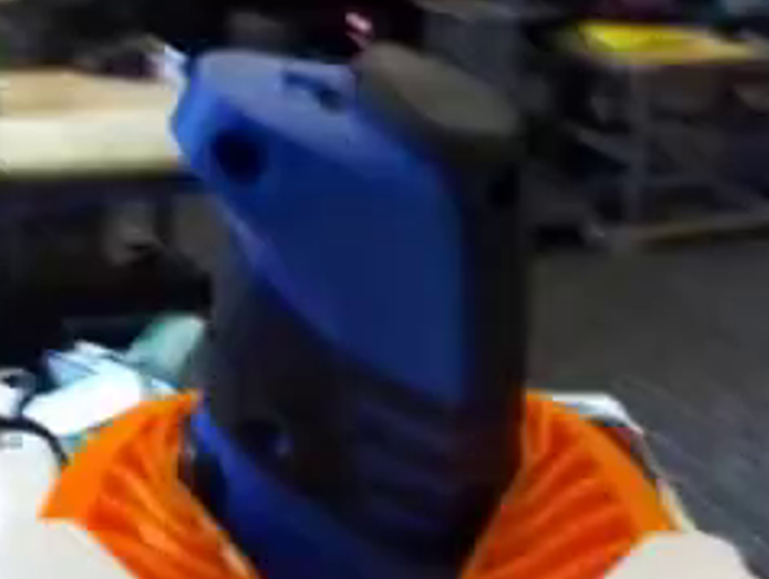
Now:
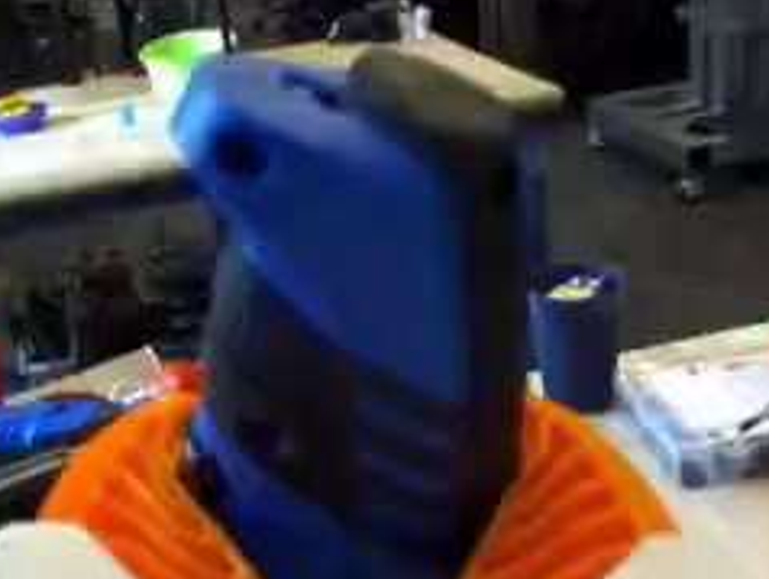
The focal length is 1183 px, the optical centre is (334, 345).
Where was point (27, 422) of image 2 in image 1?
out of view
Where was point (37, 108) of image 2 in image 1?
out of view
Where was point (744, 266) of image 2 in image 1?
hidden
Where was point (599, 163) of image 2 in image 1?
hidden
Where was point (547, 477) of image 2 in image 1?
on the gripper
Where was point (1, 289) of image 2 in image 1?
out of view
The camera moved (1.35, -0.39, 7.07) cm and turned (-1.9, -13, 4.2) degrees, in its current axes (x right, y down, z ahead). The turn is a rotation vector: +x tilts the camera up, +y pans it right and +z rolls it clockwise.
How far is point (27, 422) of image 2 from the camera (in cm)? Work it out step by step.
Same point in image 1: out of view, so can't triangulate
Depth by eye ≈ 108.7 cm
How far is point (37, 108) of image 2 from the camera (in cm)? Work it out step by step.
Same point in image 1: out of view, so can't triangulate
Depth by eye ≈ 247.9 cm
